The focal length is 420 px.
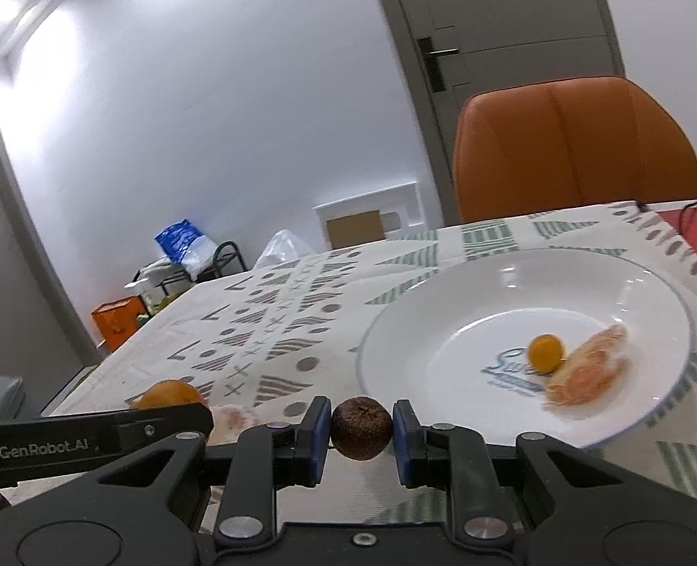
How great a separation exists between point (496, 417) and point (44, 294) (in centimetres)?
297.8

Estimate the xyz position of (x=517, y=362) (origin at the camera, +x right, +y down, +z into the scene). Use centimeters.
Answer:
(10.9, 5.0, 25.0)

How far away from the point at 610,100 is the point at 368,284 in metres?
0.603

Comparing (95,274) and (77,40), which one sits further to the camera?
(95,274)

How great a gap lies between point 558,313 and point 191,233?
1.986 m

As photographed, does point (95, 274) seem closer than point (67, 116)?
No

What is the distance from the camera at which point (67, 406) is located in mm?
401

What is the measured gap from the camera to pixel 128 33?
1626mm

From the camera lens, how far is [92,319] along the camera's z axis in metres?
2.495

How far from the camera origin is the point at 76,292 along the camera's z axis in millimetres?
2419

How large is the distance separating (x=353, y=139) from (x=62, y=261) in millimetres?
2102

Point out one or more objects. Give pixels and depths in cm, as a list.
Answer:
- small brown round fruit (361, 428): 11.7 cm
- small yellow-orange fruit (546, 352): 22.4 cm

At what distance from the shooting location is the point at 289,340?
363 millimetres

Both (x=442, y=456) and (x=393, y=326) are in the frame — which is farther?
(x=393, y=326)

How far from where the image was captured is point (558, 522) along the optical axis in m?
0.051

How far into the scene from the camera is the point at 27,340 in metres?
2.088

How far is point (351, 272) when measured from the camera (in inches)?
18.76

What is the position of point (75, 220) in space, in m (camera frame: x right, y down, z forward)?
(-1.758, -0.426, 2.247)
